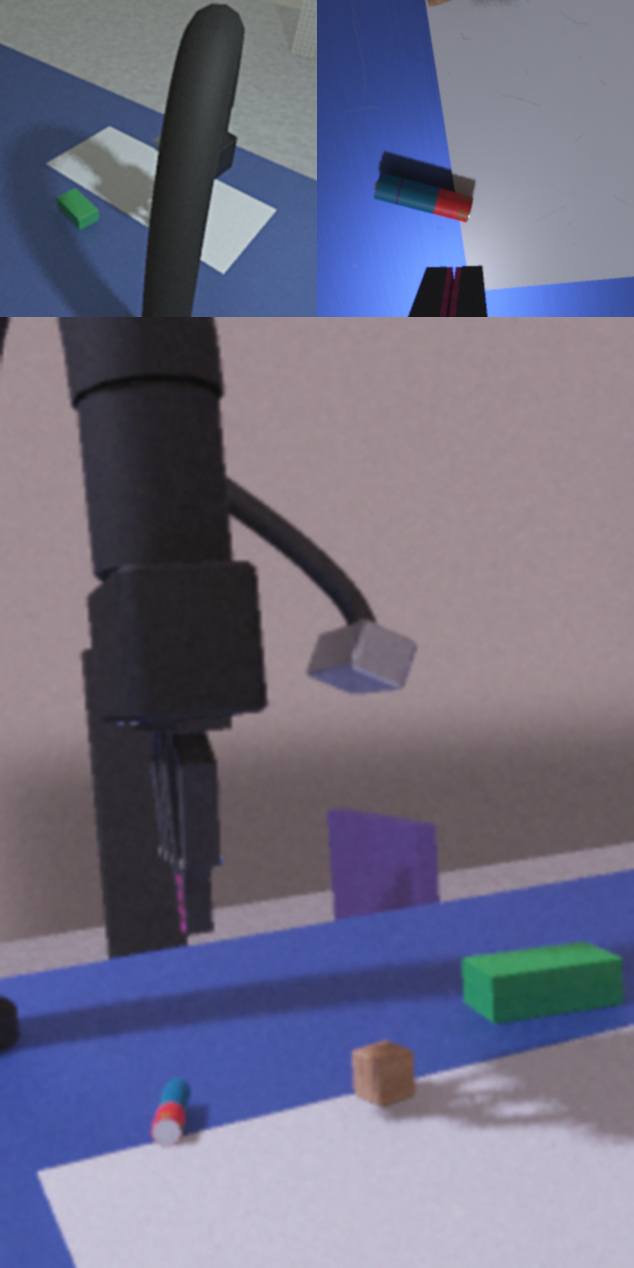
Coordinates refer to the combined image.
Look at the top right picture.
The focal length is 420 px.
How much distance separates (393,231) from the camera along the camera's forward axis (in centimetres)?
24.3

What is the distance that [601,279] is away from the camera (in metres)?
0.250

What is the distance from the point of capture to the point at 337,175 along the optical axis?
9.16 inches

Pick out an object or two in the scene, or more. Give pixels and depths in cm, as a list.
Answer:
- battery (423, 198): 21.8 cm

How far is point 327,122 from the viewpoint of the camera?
22.3 centimetres

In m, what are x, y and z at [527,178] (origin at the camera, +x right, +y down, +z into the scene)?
(0.029, 0.011, 0.227)

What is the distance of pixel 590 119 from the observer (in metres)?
0.215

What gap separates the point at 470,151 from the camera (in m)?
0.223

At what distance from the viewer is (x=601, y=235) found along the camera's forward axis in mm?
238

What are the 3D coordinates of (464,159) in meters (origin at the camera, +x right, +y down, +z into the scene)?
(-0.005, 0.001, 0.225)

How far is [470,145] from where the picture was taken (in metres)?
0.222
